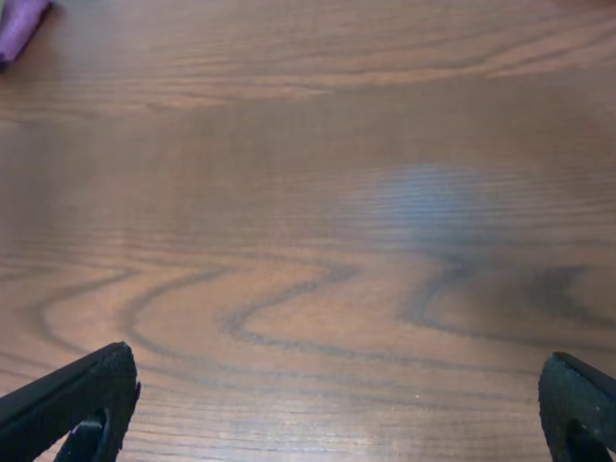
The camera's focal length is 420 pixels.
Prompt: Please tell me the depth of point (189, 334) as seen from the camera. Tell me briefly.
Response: 33.5 cm from the camera.

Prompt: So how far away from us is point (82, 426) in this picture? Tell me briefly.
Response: Roughly 8.6 cm from the viewpoint.

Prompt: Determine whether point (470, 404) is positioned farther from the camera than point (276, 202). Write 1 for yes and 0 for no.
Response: 0

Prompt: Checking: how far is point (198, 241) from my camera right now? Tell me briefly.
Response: It's roughly 36.8 cm from the lens.

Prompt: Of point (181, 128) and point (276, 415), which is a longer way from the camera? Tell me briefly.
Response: That would be point (181, 128).

